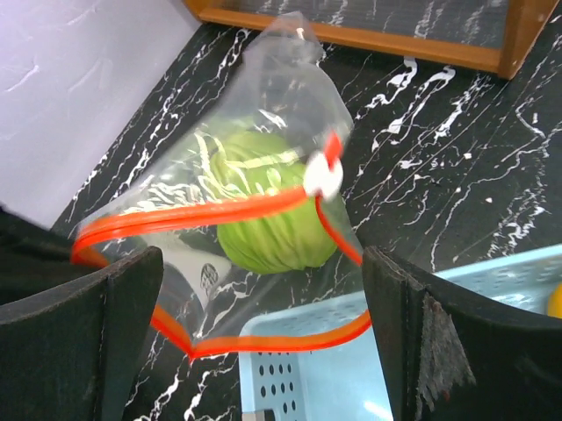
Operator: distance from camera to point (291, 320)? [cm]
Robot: 27.4 centimeters
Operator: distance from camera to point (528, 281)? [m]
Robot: 0.240 meters
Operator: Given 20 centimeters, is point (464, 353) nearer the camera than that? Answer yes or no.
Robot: yes
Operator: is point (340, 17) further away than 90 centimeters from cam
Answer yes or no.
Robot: no
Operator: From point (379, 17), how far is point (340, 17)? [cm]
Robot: 5.6 centimeters
